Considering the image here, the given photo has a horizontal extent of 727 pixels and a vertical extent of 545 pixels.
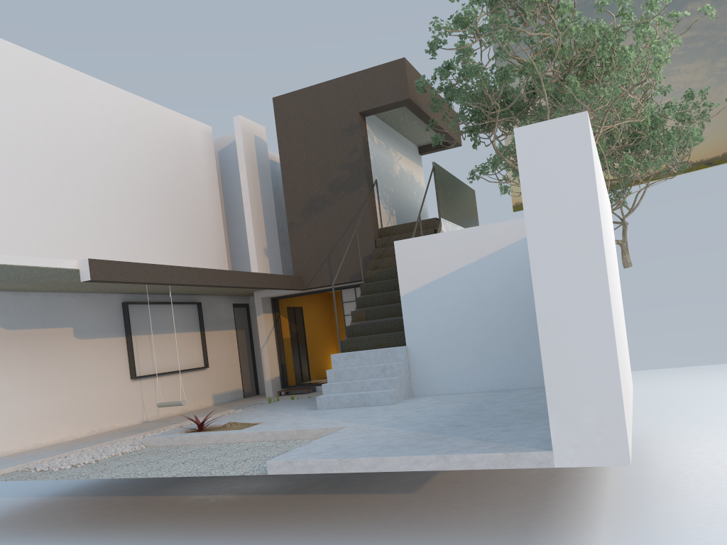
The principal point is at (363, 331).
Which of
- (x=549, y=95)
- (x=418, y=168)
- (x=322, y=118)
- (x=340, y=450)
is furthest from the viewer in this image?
(x=418, y=168)

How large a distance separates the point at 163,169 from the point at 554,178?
9244 mm

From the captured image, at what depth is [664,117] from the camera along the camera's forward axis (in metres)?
14.1

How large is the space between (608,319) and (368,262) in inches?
299

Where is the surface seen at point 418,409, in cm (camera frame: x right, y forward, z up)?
(65, 743, -93)

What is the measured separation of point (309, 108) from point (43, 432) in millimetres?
7267

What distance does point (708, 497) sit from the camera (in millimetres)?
5299

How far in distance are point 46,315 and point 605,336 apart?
7.88 metres

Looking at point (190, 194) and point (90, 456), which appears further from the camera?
point (190, 194)

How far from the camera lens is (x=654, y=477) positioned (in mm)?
6092

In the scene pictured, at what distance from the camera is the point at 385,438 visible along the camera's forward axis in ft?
18.5

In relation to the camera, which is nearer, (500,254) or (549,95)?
(500,254)

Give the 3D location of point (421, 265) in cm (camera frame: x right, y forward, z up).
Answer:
(82, 884, 94)

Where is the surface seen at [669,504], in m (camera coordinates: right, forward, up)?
(2.54, 5.22, -1.44)

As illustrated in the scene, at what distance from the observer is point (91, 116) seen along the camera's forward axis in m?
10.2

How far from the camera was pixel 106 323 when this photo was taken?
10048mm

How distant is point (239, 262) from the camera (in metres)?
13.9

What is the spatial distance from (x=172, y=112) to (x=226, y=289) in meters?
3.65

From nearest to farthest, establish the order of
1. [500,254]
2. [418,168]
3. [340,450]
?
[340,450] < [500,254] < [418,168]

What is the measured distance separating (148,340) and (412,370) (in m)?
4.81

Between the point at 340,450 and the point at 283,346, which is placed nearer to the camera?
the point at 340,450

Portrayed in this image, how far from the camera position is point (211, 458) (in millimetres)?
6425

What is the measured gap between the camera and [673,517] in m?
4.90
